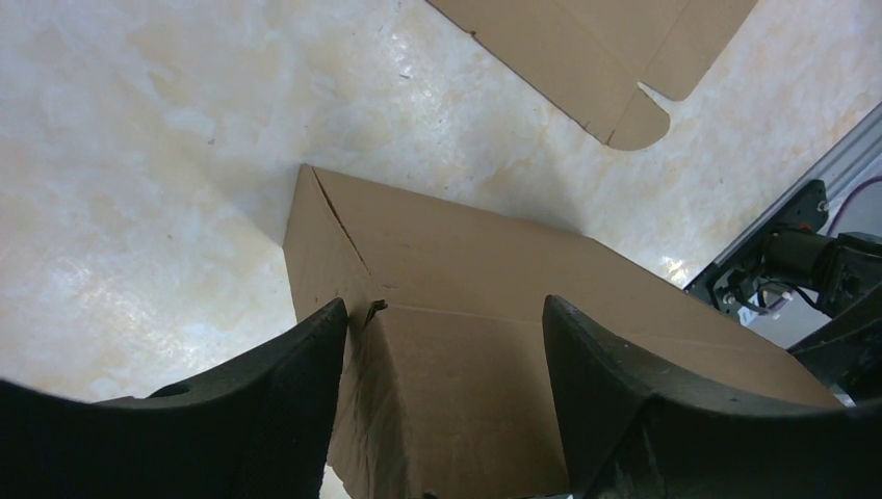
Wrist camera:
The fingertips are 7 inches off the table.
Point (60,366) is 0 inches above the table.
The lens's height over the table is 12 inches.
